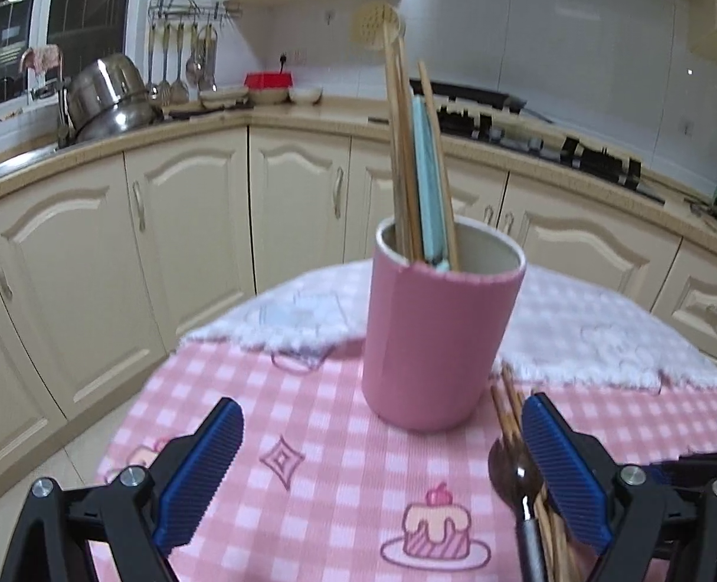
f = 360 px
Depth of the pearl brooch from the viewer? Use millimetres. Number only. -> No pearl brooch visible.
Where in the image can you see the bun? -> Not visible.
depth check: the spot at (x=377, y=127) vs the spot at (x=621, y=328), which is farther -> spot at (x=377, y=127)
